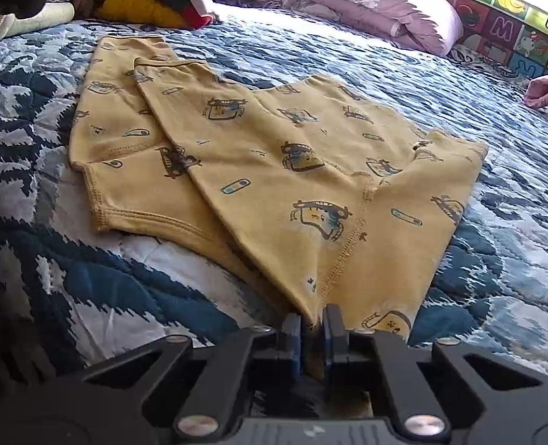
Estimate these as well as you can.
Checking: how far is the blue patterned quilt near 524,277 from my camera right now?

206 millimetres.

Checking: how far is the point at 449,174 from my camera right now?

273 millimetres.

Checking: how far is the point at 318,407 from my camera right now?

121 millimetres.

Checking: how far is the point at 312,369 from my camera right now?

126 millimetres.

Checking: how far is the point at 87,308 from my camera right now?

149 millimetres.

